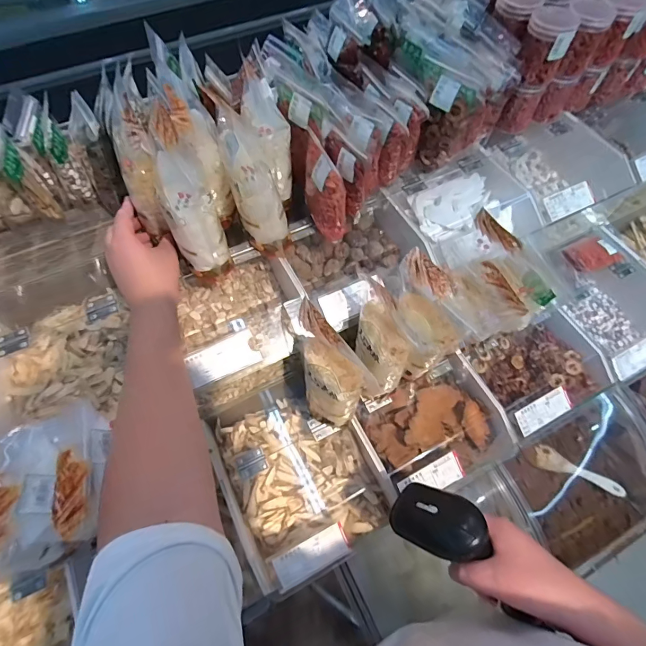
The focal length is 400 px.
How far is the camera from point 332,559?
1.653 ft

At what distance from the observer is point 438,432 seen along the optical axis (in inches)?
22.81

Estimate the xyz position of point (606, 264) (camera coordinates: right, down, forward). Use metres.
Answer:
(0.483, -0.099, 0.677)

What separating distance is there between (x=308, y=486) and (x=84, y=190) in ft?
1.73

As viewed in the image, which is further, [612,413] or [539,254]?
[612,413]

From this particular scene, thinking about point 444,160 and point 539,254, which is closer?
point 444,160

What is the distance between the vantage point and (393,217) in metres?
0.62

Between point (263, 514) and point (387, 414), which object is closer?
point (263, 514)

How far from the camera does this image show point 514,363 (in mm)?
683

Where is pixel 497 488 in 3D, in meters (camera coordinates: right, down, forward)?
(0.295, 0.279, 0.671)

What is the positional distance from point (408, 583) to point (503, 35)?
3.146ft

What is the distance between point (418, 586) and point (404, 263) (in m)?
0.65

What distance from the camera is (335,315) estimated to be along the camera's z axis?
534 mm

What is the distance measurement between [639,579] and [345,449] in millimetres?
1687

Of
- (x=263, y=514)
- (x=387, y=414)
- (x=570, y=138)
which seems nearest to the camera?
(x=263, y=514)

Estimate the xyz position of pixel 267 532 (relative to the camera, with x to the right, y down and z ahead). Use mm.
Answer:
(-76, 284, 538)

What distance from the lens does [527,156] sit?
2.604 feet

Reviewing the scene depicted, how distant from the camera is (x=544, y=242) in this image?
67.6cm

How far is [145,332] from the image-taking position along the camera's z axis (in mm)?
419

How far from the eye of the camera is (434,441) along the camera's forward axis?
0.57m

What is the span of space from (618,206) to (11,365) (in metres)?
1.07

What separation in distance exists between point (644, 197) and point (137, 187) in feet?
3.08

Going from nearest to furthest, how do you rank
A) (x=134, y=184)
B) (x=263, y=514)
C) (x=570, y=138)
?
(x=134, y=184) → (x=263, y=514) → (x=570, y=138)
